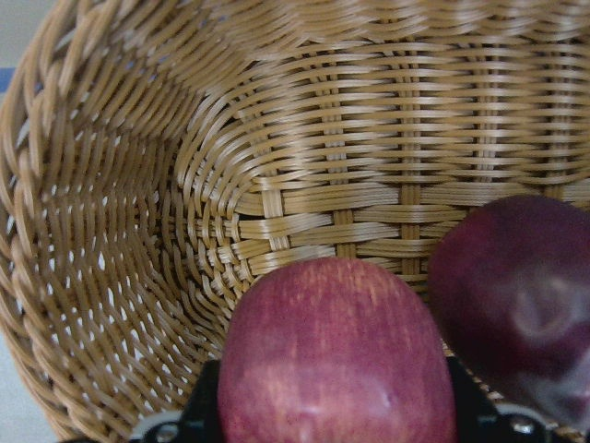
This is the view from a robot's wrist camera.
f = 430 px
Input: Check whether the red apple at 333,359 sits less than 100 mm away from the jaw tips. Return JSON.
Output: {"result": true}
